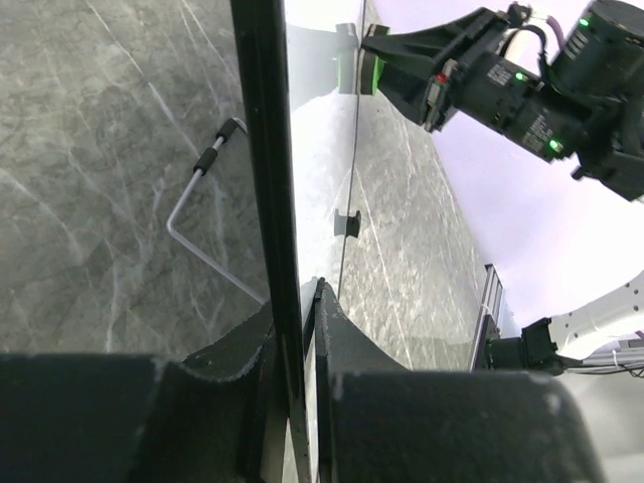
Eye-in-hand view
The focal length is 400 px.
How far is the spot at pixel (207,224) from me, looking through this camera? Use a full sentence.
The z-distance from the camera to the spot at pixel (207,224) is 30.8 cm.
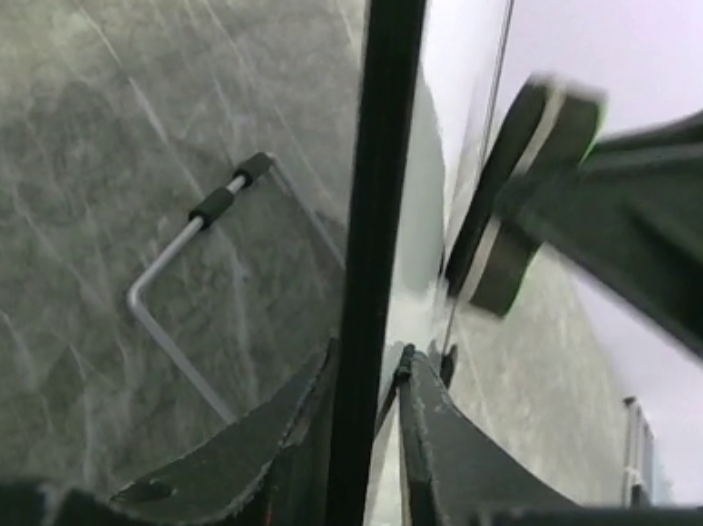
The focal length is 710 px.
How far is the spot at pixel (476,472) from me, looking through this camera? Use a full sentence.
The z-distance from the camera to the spot at pixel (476,472) is 8.2 cm.
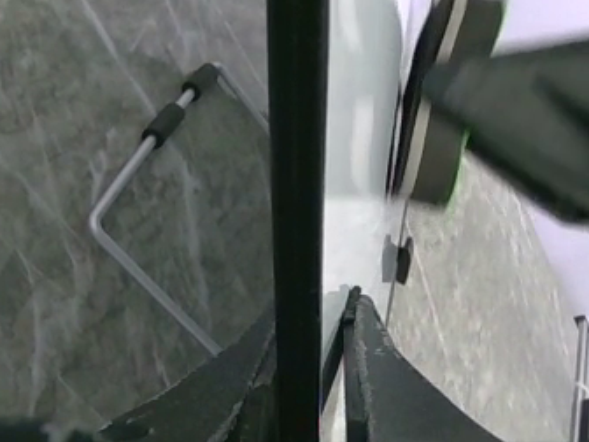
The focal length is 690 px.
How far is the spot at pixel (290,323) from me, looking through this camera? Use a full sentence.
The z-distance from the camera to the spot at pixel (290,323) is 9.3 cm.
